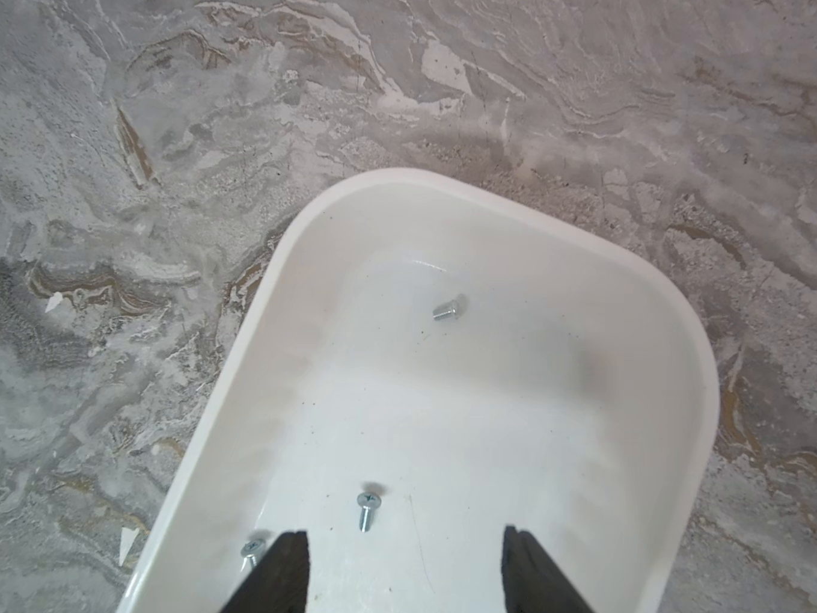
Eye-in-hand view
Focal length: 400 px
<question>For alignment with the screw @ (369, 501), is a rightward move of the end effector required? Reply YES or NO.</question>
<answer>NO</answer>
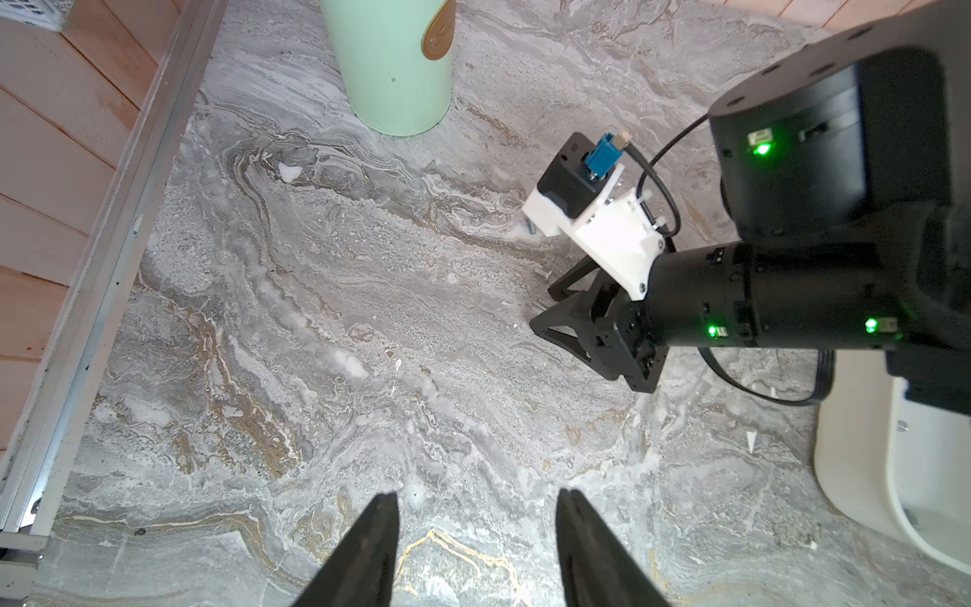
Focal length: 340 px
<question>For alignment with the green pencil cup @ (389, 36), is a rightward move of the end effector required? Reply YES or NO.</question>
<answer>NO</answer>
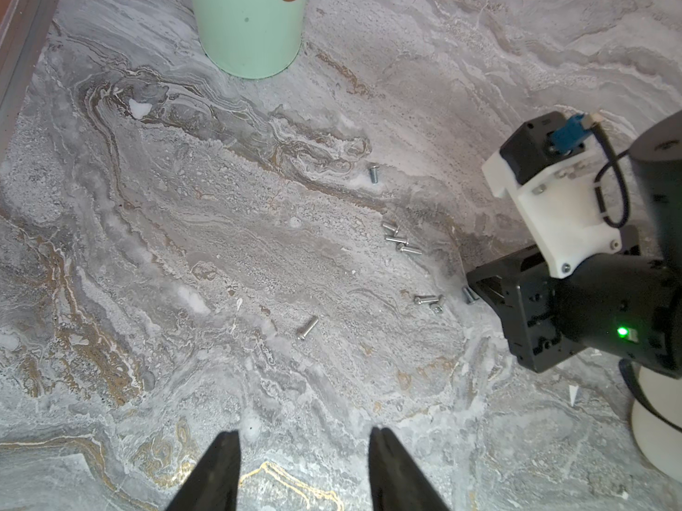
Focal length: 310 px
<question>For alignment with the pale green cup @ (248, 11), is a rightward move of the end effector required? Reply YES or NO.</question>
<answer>NO</answer>
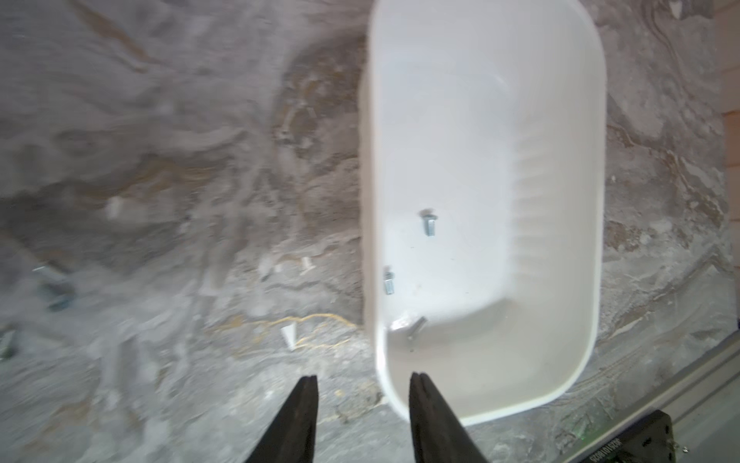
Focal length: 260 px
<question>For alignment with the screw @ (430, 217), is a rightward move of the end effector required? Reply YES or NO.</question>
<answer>YES</answer>
